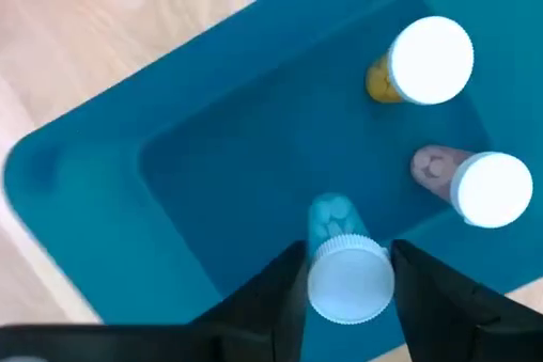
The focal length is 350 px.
**What is the lateral distance, with direction, from the gripper tips to the blue bin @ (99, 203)? Roughly is fine.**
left: 99 mm

**Please state the horizontal and vertical adjustment that aligns the gripper's axis with the pink bottle @ (472, 184). Roughly is fine.**
right: 43 mm and up: 18 mm

**How should the jaws travel relative to themselves to get to the amber bottle @ (419, 64)? Roughly is fine.**
right: 22 mm, up: 56 mm and forward: 18 mm

**How far above or below the gripper's pointing line is the blue bin in the wrist camera image? Roughly is fine.**
up: 2 mm

**does the pale blue bottle @ (343, 262) fall within 20 mm of gripper tips
Answer yes or no.**
yes

**distance from camera to the blue bin? Roughly is fine.**
~142 mm

